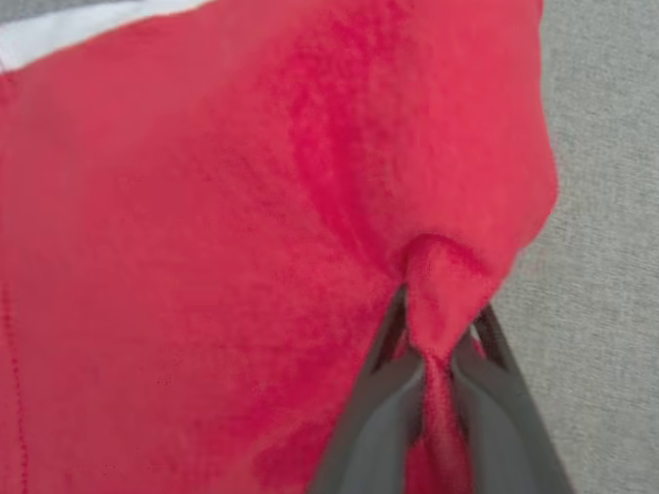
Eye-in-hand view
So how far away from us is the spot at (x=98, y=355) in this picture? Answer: 15.8 centimeters
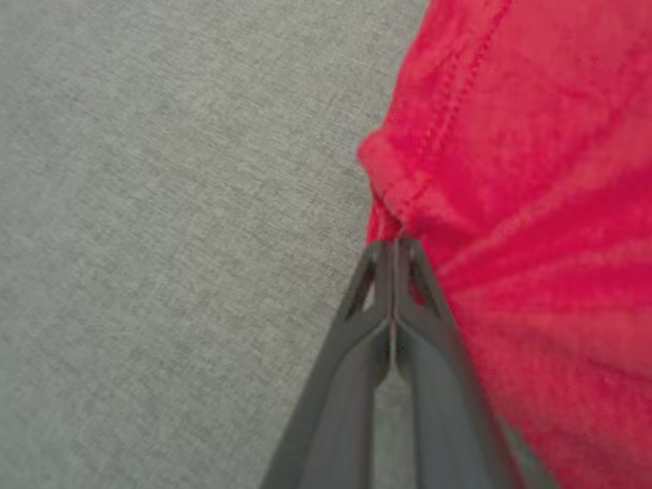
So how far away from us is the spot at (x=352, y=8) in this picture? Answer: 15.5 centimeters
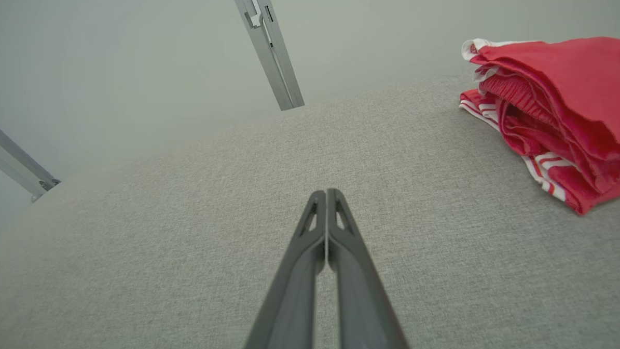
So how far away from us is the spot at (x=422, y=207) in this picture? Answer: 20.8 centimeters
